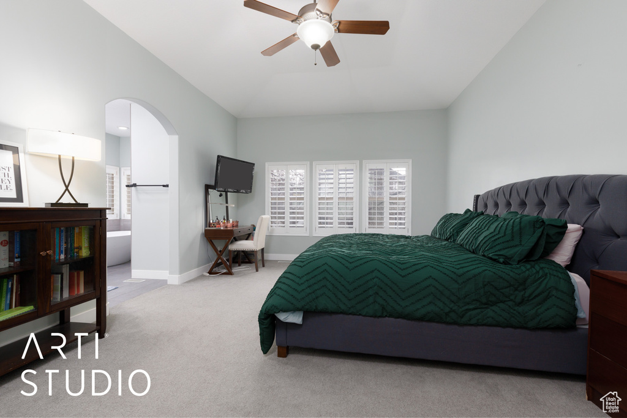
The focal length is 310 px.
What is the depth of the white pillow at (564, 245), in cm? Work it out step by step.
Endpoints: (576, 224), (557, 263)
Actual span ≈ 27.6 cm
Apparent span = sqrt((576 - 557)^2 + (263 - 224)^2) = 43 px
Distance = focal length * actual span / apparent span = 310 * 27.6 / 43 = 199.0 cm
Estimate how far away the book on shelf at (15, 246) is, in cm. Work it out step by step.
Endpoints: (14, 231), (14, 266)
Actual span ≈ 20.8 cm
Apparent span = 266 - 231 = 35 px
Distance = focal length * actual span / apparent span = 310 * 20.8 / 35 = 184.2 cm
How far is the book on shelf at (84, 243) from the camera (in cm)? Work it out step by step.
Endpoints: (84, 226), (85, 256)
Actual span ≈ 22.5 cm
Apparent span = sqrt((85 - 84)^2 + (256 - 226)^2) = 30 px
Distance = focal length * actual span / apparent span = 310 * 22.5 / 30 = 232.5 cm
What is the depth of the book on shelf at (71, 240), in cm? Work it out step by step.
Endpoints: (70, 226), (70, 258)
Actual span ≈ 22.0 cm
Apparent span = 258 - 226 = 32 px
Distance = focal length * actual span / apparent span = 310 * 22.0 / 32 = 213.1 cm
